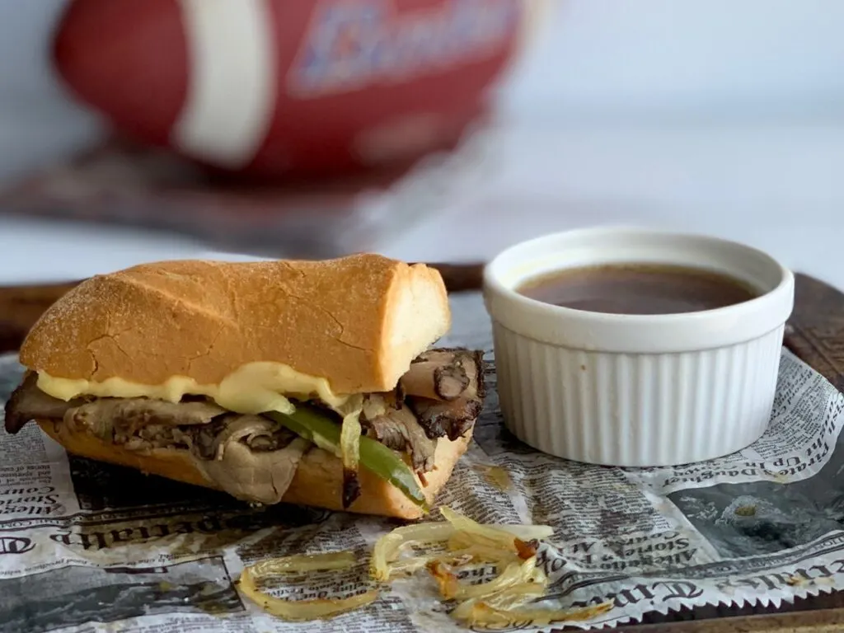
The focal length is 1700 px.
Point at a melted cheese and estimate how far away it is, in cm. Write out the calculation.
Pixel: (227, 392)
Endpoints: (38, 385), (359, 400)
Size in pixels = √((359 - 38)² + (400 - 385)²) = 321 px
Actual size ≈ 8.8 cm
Distance = focal length × actual size / size in pixels = 1700 × 8.8 / 321 = 46.6 cm
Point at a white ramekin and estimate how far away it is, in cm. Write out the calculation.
Pixel: (635, 354)
Endpoints: (496, 349), (777, 358)
Size in pixels = √((777 - 496)² + (358 - 349)²) = 281 px
Actual size ≈ 8.4 cm
Distance = focal length × actual size / size in pixels = 1700 × 8.4 / 281 = 50.8 cm
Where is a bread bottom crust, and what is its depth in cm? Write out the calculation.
Pixel: (303, 484)
Endpoints: (39, 426), (442, 487)
Size in pixels = √((442 - 39)² + (487 - 426)²) = 408 px
Actual size ≈ 11.3 cm
Distance = focal length × actual size / size in pixels = 1700 × 11.3 / 408 = 47.1 cm
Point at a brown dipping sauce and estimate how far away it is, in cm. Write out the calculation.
Pixel: (639, 288)
Endpoints: (518, 288), (759, 293)
Size in pixels = √((759 - 518)² + (293 - 288)²) = 241 px
Actual size ≈ 7.5 cm
Distance = focal length × actual size / size in pixels = 1700 × 7.5 / 241 = 52.9 cm
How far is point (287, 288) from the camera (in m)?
0.476
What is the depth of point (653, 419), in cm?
50.2
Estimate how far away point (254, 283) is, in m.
0.481
